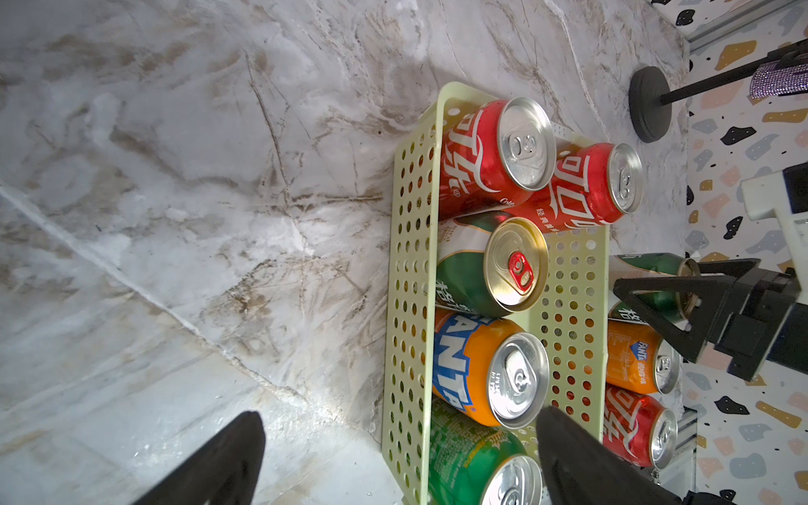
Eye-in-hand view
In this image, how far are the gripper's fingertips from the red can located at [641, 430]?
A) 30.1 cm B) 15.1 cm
A
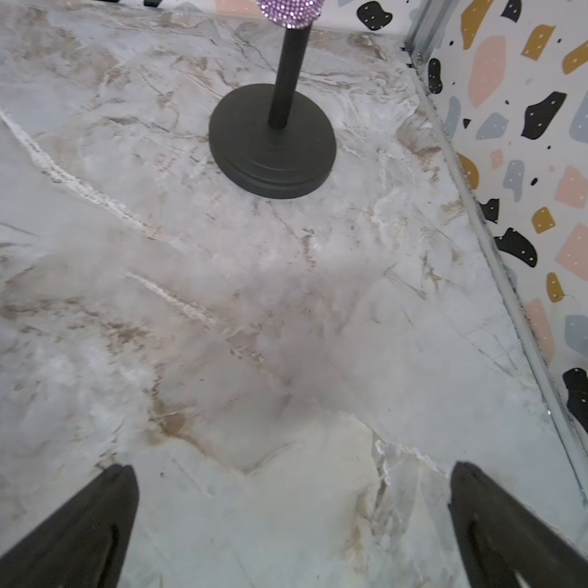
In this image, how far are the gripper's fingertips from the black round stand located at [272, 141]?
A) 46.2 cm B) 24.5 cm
B
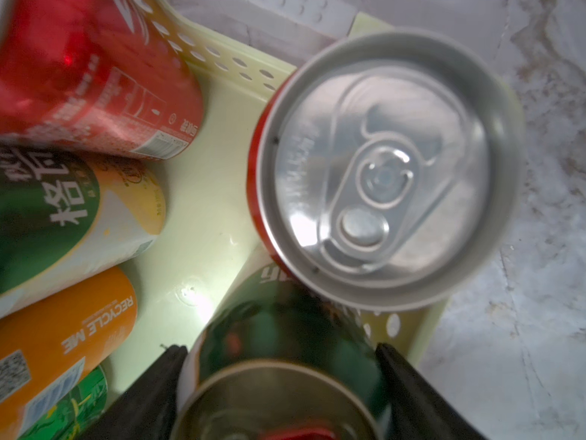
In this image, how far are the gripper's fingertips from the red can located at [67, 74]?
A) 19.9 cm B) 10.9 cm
B
